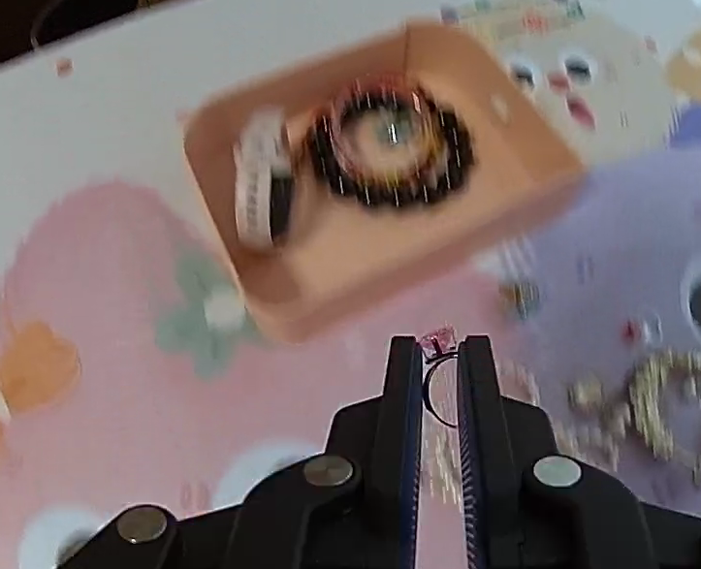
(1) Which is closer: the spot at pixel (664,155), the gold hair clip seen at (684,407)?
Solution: the gold hair clip seen at (684,407)
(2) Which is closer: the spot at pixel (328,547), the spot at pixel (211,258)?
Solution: the spot at pixel (328,547)
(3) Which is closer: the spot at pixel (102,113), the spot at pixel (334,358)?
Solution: the spot at pixel (334,358)
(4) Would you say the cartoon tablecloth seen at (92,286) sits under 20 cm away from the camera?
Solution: no
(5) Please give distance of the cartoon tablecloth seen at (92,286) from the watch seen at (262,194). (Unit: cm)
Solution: around 11.7 cm
